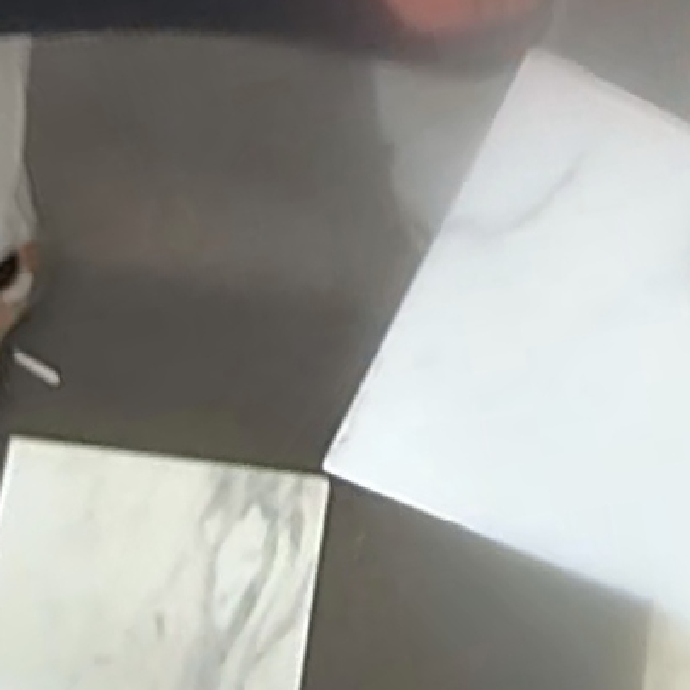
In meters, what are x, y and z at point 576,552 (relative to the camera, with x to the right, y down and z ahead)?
(0.133, 0.120, 0.605)

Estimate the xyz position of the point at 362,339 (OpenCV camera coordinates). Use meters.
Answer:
(0.018, -0.003, 1.047)

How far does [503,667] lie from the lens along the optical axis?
1.000 meters

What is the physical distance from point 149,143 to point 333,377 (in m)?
0.288

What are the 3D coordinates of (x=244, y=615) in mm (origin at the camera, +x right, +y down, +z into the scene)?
(-95, 259, 1031)

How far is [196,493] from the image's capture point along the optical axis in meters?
1.063

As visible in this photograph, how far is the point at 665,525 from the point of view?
576 mm

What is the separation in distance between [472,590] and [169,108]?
0.549m

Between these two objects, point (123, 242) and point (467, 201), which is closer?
point (467, 201)

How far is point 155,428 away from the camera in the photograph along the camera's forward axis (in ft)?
3.577

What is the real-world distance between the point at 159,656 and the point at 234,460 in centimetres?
19.7

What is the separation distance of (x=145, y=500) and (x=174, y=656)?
152mm

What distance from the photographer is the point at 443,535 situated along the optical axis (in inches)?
41.41

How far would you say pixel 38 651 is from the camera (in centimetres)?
104.0

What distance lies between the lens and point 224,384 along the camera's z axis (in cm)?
108.9

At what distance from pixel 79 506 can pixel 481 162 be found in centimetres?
70.1

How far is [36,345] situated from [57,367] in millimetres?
28

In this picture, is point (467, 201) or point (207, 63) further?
point (207, 63)

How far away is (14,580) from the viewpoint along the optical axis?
3.486 feet

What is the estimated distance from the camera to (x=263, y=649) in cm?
102.2
